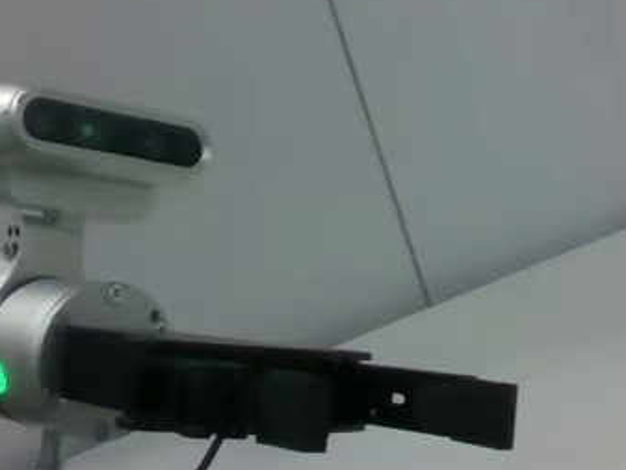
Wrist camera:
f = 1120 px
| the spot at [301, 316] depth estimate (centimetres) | 89 |
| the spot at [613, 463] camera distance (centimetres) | 57 |
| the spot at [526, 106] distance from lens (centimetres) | 89 |
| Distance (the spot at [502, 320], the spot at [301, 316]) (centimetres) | 16 |
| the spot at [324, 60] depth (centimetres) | 85 |
